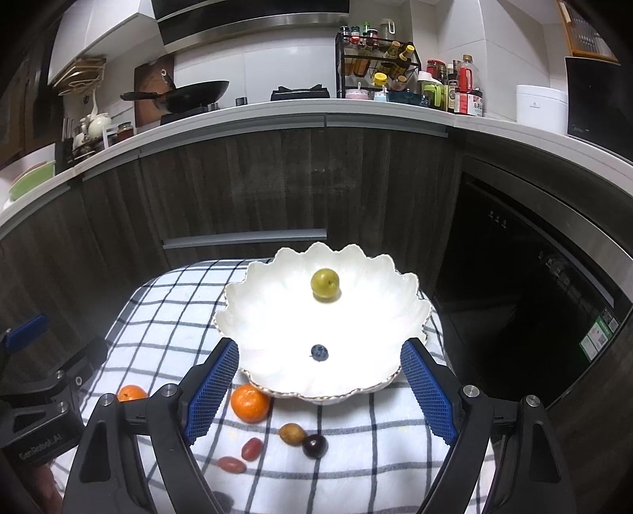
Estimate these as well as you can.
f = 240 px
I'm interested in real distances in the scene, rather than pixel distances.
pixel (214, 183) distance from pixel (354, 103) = 45.0 cm
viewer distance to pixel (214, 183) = 63.7 cm
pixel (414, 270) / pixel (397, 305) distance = 54.1 cm
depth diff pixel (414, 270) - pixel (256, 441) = 62.6 cm
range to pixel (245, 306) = 35.7 cm
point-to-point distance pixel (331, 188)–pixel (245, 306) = 44.6 cm
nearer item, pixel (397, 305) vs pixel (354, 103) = pixel (397, 305)
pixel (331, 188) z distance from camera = 66.3 cm
